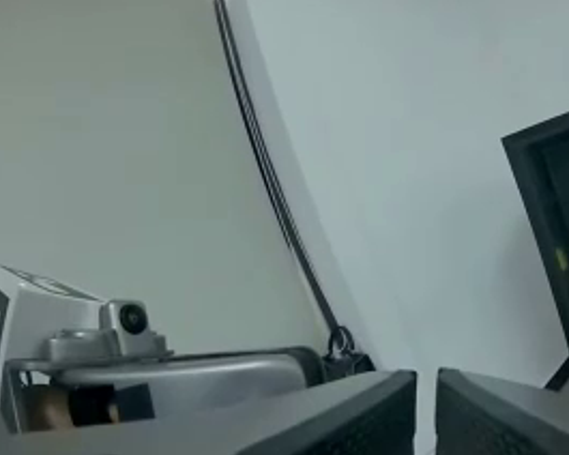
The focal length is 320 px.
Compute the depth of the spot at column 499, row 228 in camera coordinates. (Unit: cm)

Roughly 96.8 centimetres from the viewpoint.

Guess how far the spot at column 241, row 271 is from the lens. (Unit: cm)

That's 103.8 centimetres.

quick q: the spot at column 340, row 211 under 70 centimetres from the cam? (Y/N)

N

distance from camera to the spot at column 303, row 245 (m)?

Estimated at 1.053 metres.

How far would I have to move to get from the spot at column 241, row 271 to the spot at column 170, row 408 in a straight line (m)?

Estimated: 0.923 metres.

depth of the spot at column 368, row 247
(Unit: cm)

Around 85.9 centimetres.

